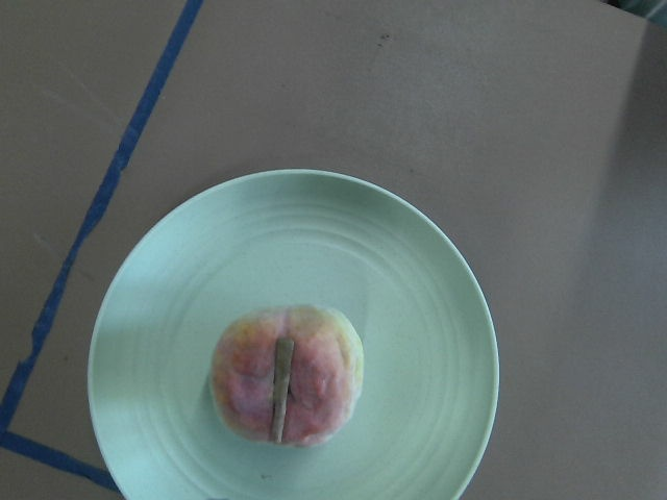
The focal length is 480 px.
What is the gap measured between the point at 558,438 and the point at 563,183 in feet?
0.524

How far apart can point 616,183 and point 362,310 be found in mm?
186

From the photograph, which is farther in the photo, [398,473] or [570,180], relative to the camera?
[570,180]

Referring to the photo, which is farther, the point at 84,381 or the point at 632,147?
the point at 632,147

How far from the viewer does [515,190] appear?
31.1 centimetres

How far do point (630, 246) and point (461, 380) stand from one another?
143 millimetres

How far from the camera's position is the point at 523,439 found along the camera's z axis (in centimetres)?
29.4

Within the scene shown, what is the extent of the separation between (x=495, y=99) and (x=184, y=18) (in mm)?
212

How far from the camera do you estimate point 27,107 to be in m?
0.308

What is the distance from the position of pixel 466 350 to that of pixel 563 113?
0.170m

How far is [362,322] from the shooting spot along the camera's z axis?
294 millimetres

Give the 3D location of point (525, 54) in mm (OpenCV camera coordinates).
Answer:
(128, -130, 322)

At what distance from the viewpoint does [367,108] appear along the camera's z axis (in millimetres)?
314

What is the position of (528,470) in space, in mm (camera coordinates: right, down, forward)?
(118, 135, 292)

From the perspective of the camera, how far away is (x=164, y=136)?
0.309 meters

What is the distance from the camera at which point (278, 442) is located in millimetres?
220

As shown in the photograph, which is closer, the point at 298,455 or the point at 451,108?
the point at 298,455

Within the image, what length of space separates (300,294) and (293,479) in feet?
0.354

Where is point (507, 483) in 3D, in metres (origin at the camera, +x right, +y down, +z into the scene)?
(0.104, 0.142, 0.291)

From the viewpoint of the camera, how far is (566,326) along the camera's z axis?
0.992ft

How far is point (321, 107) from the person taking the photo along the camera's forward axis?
314 mm
